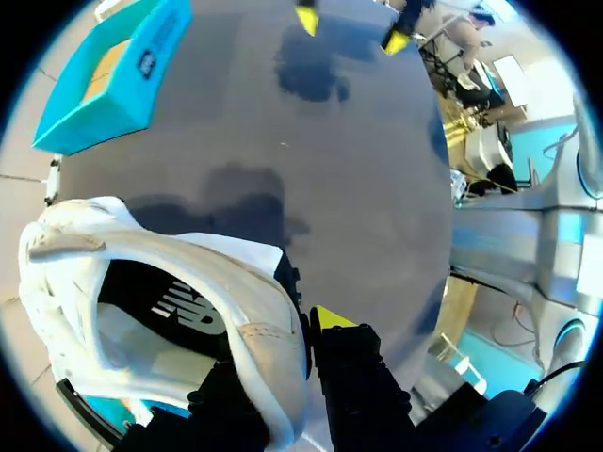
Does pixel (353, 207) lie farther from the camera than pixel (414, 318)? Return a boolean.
False
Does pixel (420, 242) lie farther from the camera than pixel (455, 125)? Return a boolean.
False
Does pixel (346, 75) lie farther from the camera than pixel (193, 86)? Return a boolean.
True
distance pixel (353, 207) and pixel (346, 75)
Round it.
11 inches.
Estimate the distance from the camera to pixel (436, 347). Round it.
57 inches.
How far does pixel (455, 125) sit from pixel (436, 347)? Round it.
89 inches.
